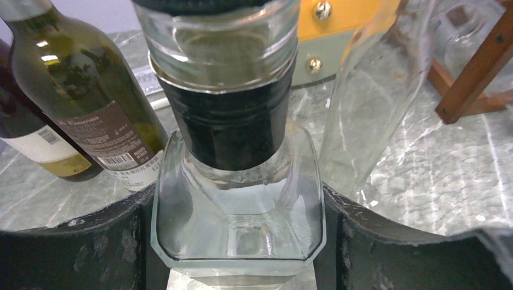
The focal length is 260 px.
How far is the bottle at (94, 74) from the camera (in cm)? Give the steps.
Actual size ≈ 7.4 cm
Opposite edges: (50, 118), (119, 50)
Size in pixels = √((119 - 50)² + (118 - 50)²) = 97 px
Depth = focal length × actual size / size in pixels = 260 × 7.4 / 97 = 19.8 cm
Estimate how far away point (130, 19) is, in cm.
55.3
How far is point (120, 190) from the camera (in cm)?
33.9
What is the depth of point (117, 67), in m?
0.202
